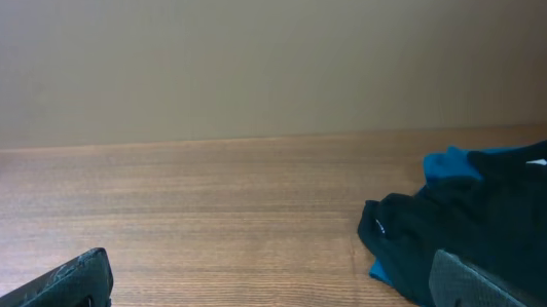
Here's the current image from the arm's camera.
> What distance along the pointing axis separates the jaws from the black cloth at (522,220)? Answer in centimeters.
20.5 cm
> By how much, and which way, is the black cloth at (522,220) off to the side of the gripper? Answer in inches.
9.8 in to the right
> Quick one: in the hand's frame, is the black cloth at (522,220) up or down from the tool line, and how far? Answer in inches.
5.5 in down
